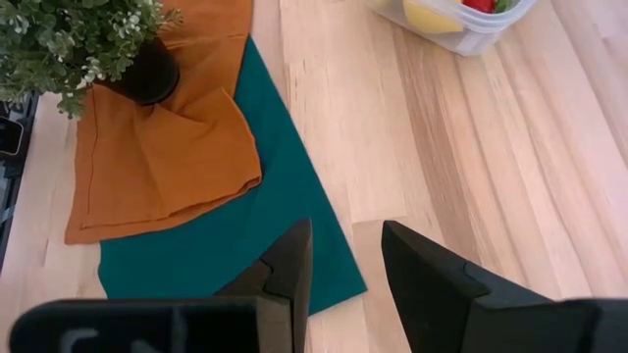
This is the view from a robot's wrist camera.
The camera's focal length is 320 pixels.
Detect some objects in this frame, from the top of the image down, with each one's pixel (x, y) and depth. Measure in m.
- yellow food item: [422, 19], 0.275 m
- clear plastic container: [458, 27], 0.242 m
- potted green plant: [64, 48], 0.205 m
- orange cloth: [169, 164], 0.308 m
- teal cloth: [194, 259], 0.288 m

